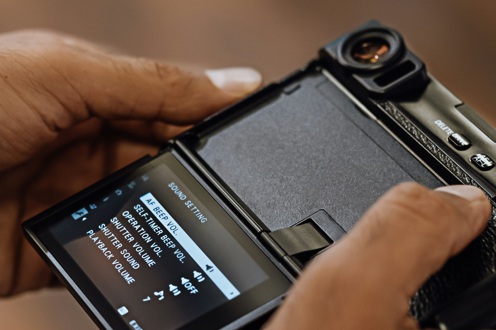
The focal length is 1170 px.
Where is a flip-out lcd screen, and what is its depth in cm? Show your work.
Pixel: (158, 261)
Endpoints: (53, 213), (276, 302)
Size in pixels = √((276 - 53)² + (302 - 213)²) = 240 px
True size ≈ 6.5 cm
Distance from the camera = focal length · true size / size in pixels = 1170 · 6.5 / 240 = 31.7 cm
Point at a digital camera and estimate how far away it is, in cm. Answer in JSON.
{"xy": [303, 198], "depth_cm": 31.6}
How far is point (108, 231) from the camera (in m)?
0.32
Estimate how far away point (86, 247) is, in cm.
32.2
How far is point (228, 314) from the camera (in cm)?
30.4
